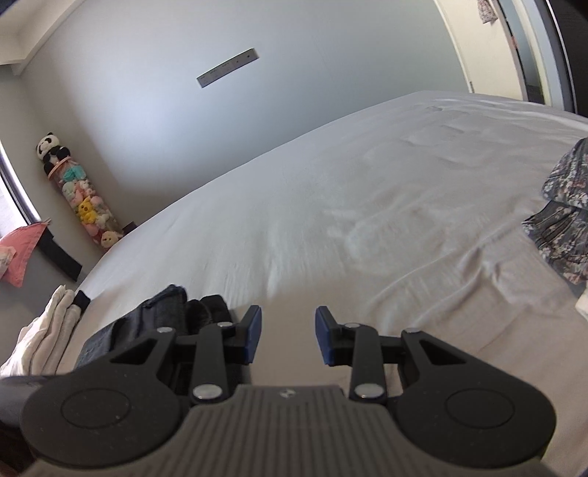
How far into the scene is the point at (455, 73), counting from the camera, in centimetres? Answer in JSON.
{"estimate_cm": 148.7}

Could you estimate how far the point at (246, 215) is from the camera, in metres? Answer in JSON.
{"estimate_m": 0.574}

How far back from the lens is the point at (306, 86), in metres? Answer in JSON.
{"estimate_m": 1.582}

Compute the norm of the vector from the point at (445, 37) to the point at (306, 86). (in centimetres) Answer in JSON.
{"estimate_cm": 118.3}

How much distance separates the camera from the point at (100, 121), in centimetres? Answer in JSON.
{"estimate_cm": 155.3}

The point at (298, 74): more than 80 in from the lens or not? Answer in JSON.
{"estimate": false}

